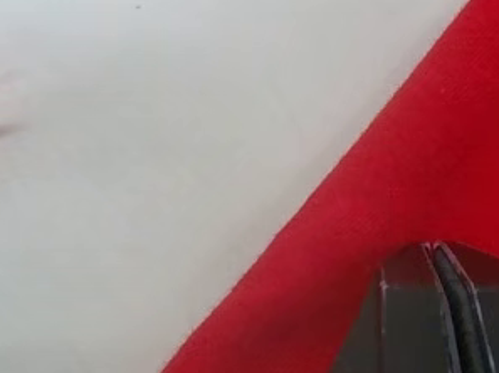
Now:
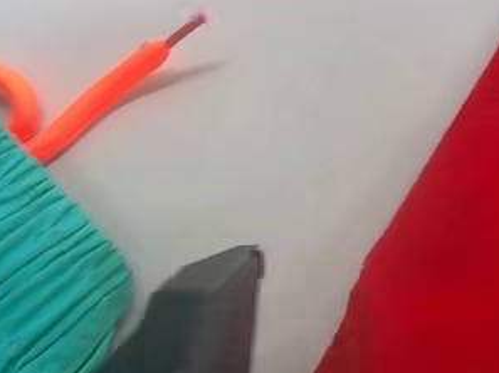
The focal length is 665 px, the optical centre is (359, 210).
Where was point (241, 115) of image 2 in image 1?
[30, 196]
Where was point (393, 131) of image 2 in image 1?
[223, 233]
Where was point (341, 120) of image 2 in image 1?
[158, 212]
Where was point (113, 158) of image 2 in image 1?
out of view
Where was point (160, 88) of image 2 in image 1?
out of view
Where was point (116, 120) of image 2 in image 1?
out of view
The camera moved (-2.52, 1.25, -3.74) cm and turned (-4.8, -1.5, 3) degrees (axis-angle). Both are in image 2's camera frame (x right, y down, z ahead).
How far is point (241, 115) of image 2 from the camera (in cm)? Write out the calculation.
Match in image 1: (30, 196)
Lens distortion: small
Without the rotation = (30, 196) rotated by (4.8, 1.5, -3) degrees = (48, 157)
Shift in x = 48 - 241 = -193 px
Pixels from centre = 48 - 359 = -311 px
Depth = (focal length * move right - pixels from centre * move ahead) / shift = (665 * (-2.52) - (-311) * (-3.74)) / (-193) = (-1675.8 - 1163.14) / (-193) = -2838.94 / (-193) = 14.7 cm
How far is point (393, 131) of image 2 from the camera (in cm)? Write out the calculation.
Match in image 1: (223, 233)
Lens distortion: small
Without the rotation = (223, 233) rotated by (4.8, 1.5, -3) degrees = (241, 184)
Shift in x = 241 - 393 = -152 px
Pixels from centre = 241 - 359 = -118 px
Depth = (focal length * move right - pixels from centre * move ahead) / shift = (665 * (-2.52) - (-118) * (-3.74)) / (-152) = (-1675.8 - 441.32) / (-152) = -2117.12 / (-152) = 13.9 cm
